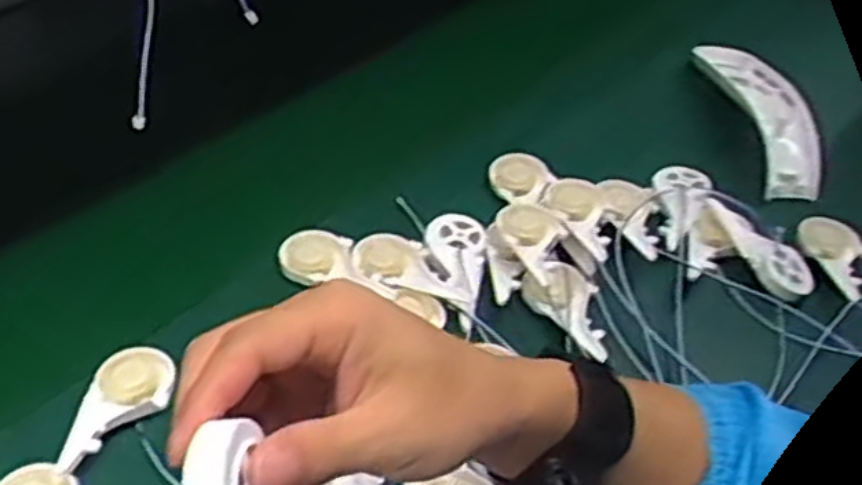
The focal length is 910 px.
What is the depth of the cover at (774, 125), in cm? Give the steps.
Opposite edges: (732, 47), (813, 200)
Physical size ≈ 14.5 cm
Size in the image = √((813 - 732)² + (200 - 47)²) = 173 px
Distance = focal length · physical size / size in the image = 910 · 14.5 / 173 = 76.3 cm
